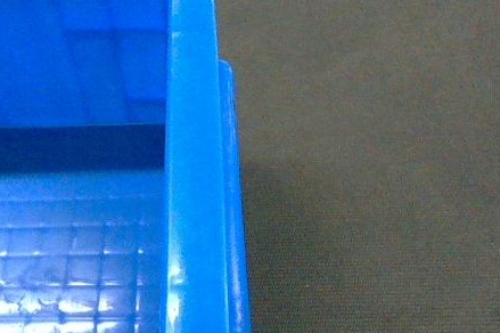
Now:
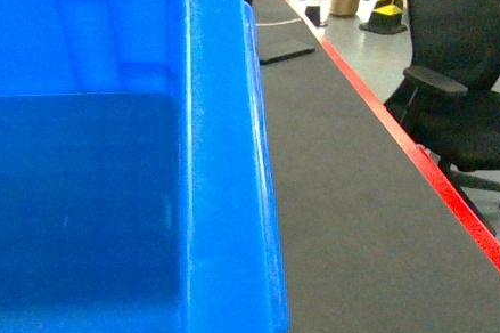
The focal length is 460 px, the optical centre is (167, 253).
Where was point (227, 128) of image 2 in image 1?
moved
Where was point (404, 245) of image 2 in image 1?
[494, 67]
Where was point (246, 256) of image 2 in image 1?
moved
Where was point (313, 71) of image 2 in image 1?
out of view
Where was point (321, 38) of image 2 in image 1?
out of view
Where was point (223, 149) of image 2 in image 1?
moved
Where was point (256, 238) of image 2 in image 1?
moved
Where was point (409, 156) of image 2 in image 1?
out of view
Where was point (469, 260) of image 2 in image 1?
out of view
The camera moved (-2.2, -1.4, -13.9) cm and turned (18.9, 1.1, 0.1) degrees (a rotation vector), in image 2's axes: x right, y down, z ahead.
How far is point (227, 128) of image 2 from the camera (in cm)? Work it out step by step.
In image 1: it moved, so can't triangulate
Depth by eye ≈ 9.4 cm
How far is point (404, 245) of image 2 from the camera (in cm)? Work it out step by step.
In image 1: (494, 67)
Lens distortion: small
Without the rotation = (494, 67) rotated by (-18.9, -1.1, -0.1) degrees = (458, 229)
Shift in x = 458 − 404 = 54 px
Pixels from centre = 458 − 167 = 291 px
Depth = (focal length × move right − pixels from centre × move ahead) ÷ shift = (460 × (-2.2) − 291 × (-13.9)) ÷ 54 = (-1012 − (-4044.9)) ÷ 54 = 3032.9 ÷ 54 = 56.2 cm
